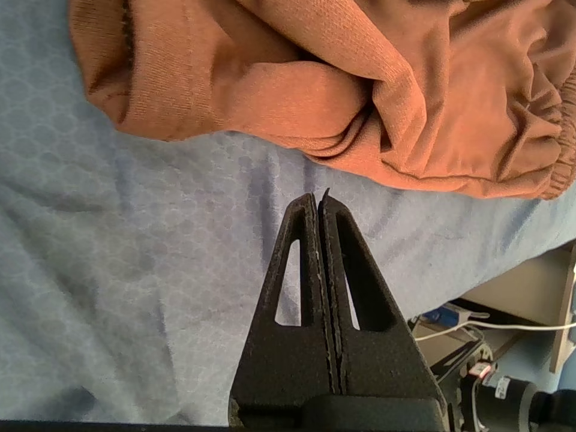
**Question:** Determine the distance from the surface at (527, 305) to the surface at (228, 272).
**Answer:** 1.432 m

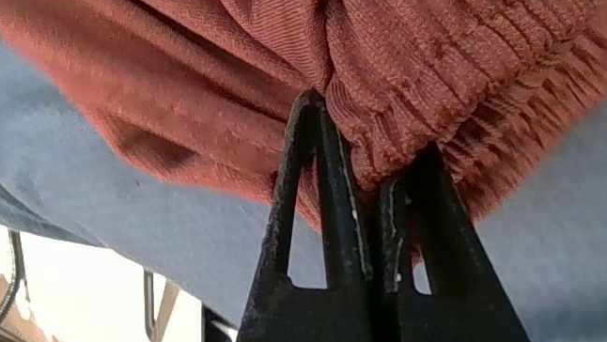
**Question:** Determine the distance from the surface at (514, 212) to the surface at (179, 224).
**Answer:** 0.157 m

